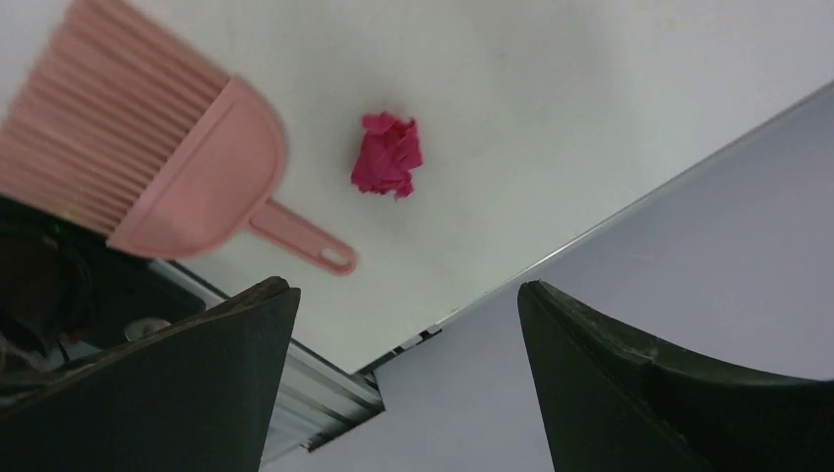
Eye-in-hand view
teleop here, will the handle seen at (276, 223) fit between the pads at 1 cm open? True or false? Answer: false
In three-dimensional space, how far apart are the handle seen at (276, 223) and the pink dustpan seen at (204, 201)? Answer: 4.3 cm
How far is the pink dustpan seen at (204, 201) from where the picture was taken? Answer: 24.4 cm
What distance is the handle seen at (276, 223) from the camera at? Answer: 26.5 cm
